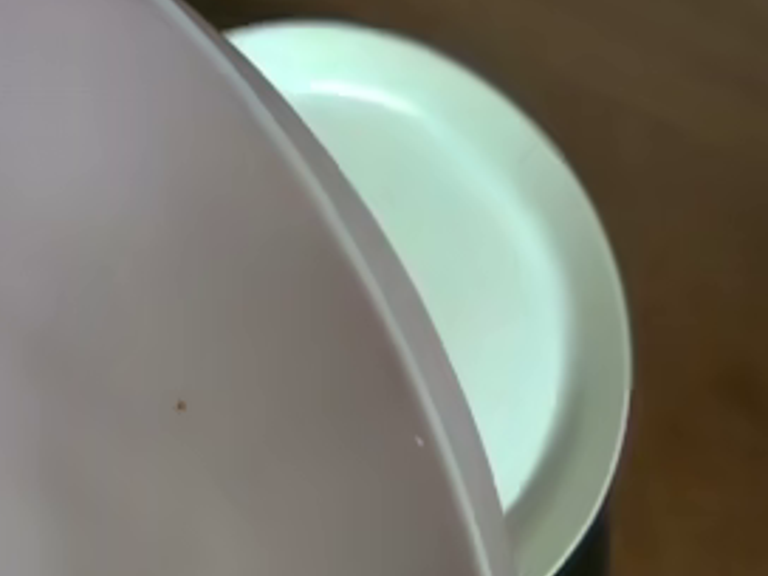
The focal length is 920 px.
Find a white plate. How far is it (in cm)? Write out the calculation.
Position in the image: (467, 184)
Endpoints: (359, 27), (606, 490)
Apparent span = √((606 - 359)² + (490 - 27)²) = 525 px
Actual span ≈ 17.1 cm
Distance from the camera = focal length × actual span / apparent span = 920 × 17.1 / 525 = 30.0 cm
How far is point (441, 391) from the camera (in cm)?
9.8
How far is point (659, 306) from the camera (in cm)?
37.8
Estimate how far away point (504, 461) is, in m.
0.31
